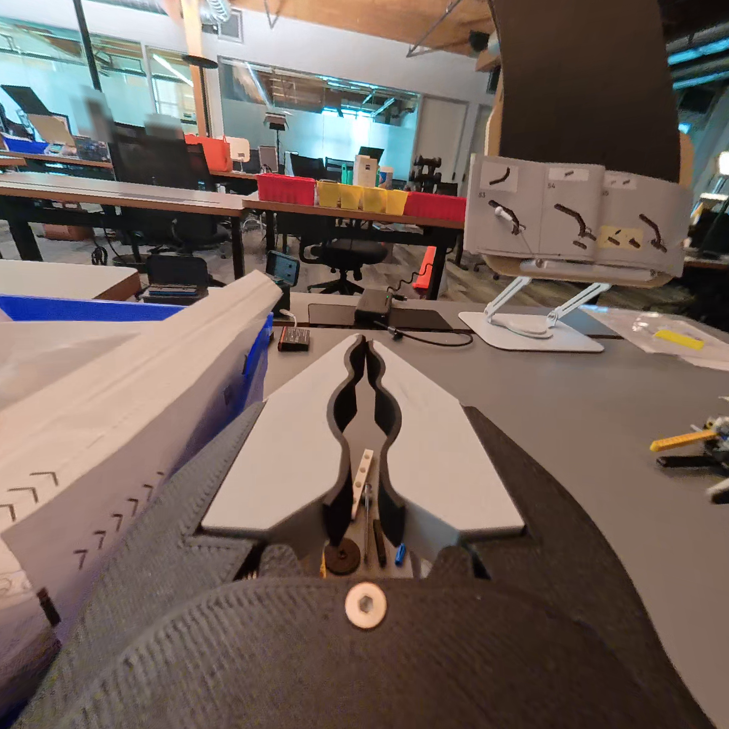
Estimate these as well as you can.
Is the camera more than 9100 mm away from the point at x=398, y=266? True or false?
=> False
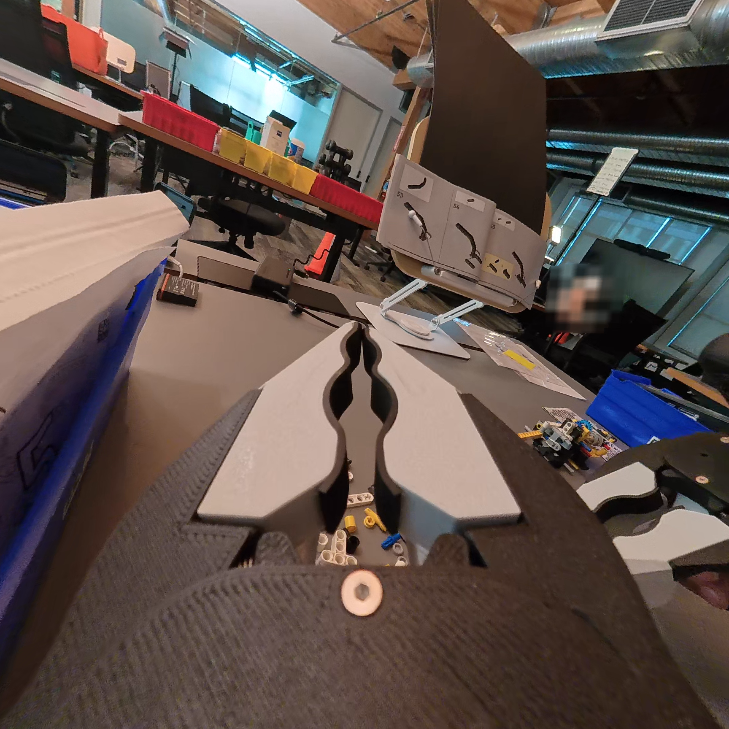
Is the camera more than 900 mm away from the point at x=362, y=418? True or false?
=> False
